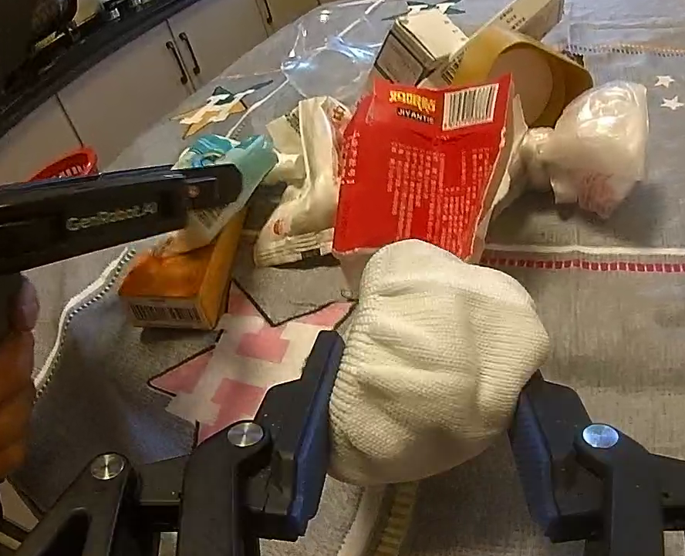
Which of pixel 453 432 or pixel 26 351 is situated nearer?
pixel 453 432

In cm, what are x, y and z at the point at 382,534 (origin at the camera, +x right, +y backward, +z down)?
(0.9, -13.0, 7.9)

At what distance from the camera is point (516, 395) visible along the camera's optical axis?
0.093 m

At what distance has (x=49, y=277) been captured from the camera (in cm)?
30.1

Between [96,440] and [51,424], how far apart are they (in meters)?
0.039

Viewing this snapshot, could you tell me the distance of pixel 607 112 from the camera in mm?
166

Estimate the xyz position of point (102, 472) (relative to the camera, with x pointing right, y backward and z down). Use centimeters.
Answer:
(-4.3, -7.2, 3.5)

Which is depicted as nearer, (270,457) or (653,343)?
(270,457)

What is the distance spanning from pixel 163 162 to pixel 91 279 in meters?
0.135

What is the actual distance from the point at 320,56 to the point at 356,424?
44.2cm

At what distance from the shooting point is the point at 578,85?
206 mm

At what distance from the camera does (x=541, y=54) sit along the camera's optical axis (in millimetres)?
193

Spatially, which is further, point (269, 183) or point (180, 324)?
point (269, 183)

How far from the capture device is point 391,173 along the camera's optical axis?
0.620 ft

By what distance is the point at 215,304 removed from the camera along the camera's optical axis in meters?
0.222

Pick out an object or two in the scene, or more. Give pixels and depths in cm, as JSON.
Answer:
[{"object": "knotted plastic bag", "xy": [595, 144], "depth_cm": 16.7}, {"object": "balled white knit cloth", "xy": [433, 368], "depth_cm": 9.4}, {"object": "torn red carton", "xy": [426, 173], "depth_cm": 19.3}]

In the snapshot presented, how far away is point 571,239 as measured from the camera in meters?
0.190

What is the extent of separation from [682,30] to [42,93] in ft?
3.609
